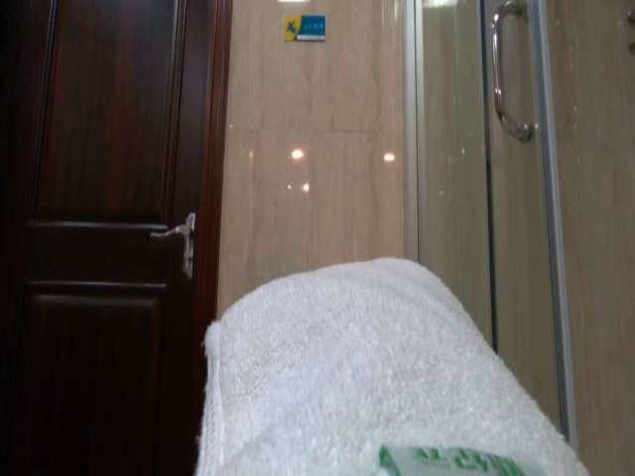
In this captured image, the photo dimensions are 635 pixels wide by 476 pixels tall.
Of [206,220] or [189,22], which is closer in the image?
[206,220]

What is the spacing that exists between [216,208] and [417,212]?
523 millimetres

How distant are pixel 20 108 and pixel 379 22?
3.688 ft

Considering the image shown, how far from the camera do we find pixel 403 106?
0.888 m

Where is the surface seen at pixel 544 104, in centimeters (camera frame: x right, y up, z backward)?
(28.6, 13.3, -41.1)

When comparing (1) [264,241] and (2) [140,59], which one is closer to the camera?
(1) [264,241]

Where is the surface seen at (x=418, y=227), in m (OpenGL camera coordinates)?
(0.245, 0.028, -0.816)

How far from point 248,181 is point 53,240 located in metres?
0.624

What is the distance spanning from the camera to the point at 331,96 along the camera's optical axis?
899 millimetres

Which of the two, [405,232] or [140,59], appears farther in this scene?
[140,59]

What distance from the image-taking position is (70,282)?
94.1 centimetres

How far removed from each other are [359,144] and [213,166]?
0.398 meters

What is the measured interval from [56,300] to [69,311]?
1.96 inches

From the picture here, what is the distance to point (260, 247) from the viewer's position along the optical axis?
0.848 meters

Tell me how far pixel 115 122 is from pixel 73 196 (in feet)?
0.690

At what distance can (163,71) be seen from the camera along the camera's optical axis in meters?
1.016

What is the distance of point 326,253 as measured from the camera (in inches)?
33.13

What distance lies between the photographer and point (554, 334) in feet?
1.249

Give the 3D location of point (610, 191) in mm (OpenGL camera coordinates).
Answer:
(744, 97, -825)

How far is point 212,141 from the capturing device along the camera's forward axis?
2.876ft

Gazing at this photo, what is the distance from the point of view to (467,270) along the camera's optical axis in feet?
1.776
